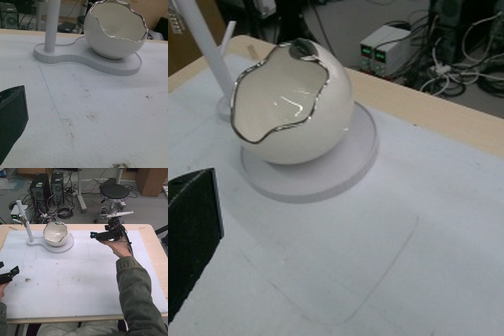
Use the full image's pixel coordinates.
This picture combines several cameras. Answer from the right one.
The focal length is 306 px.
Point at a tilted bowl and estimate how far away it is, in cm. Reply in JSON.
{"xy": [290, 101], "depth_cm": 36.9}
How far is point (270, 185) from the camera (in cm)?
33.2
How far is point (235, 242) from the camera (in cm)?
30.8
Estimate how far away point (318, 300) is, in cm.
25.8
